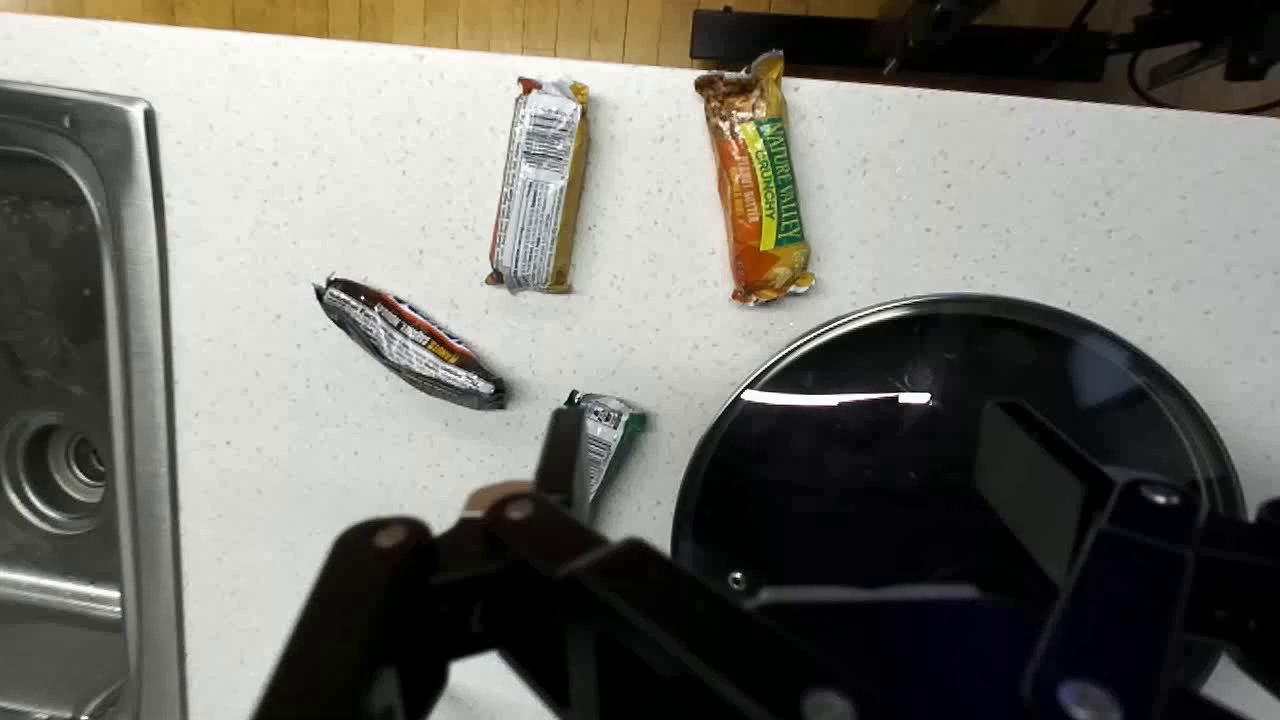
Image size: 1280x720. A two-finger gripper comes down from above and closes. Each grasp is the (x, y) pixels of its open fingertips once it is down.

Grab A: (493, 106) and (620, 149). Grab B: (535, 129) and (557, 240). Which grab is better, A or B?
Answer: A

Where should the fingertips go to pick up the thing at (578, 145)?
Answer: [[493, 179], [598, 200]]

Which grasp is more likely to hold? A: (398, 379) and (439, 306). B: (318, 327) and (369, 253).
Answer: A

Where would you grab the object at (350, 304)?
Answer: [[392, 392], [484, 315]]

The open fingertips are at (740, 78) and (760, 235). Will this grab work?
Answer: No

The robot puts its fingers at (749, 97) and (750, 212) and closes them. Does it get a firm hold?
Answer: No

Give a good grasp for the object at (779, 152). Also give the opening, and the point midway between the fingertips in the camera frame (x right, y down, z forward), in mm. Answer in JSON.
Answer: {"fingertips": [[699, 195], [812, 173]], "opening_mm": 62, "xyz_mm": [60, -92, 400]}

